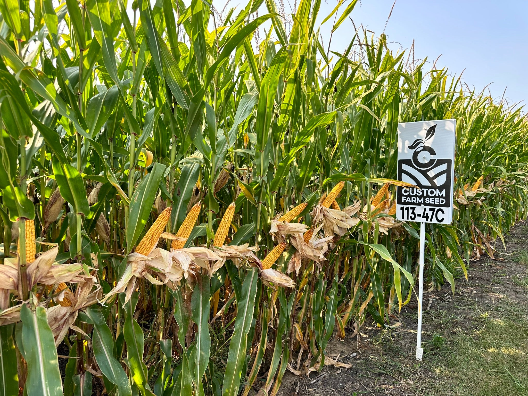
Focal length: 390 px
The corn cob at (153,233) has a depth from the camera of 1.2 m.
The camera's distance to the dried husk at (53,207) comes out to 1.3 m.
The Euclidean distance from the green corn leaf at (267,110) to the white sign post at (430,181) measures 1.4 m.
